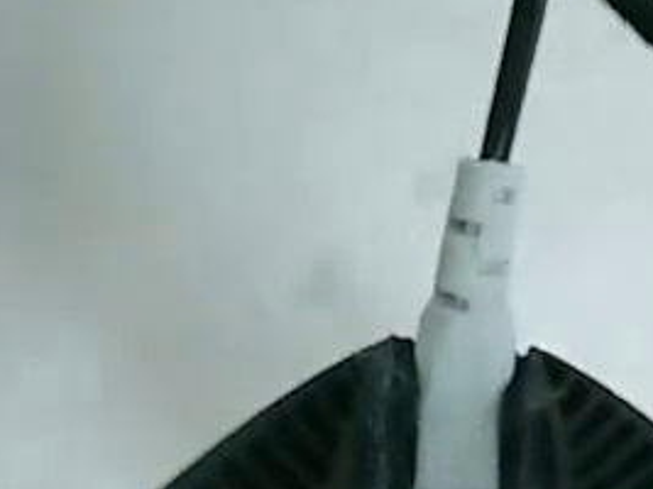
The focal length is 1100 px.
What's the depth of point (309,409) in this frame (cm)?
11.9 centimetres

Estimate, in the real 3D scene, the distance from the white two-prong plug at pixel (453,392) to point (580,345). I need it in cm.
10.5 centimetres

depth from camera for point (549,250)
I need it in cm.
21.8 centimetres

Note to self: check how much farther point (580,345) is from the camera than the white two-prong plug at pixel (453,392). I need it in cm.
9.7 centimetres

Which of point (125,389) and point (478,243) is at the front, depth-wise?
point (478,243)

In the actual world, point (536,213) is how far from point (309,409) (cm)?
10.8 centimetres

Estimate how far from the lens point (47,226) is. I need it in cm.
23.1 centimetres

